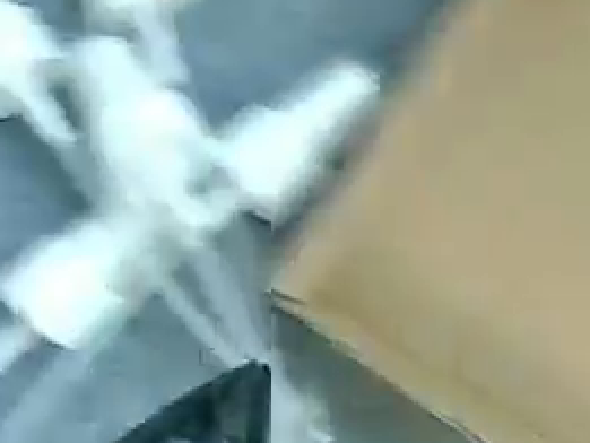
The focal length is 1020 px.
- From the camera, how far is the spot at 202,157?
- 229 mm.
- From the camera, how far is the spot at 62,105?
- 252 mm.
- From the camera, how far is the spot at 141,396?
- 254 mm.
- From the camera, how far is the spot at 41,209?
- 254 mm.
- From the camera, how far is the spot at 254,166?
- 232 mm.
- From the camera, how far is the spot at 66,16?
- 252 mm.
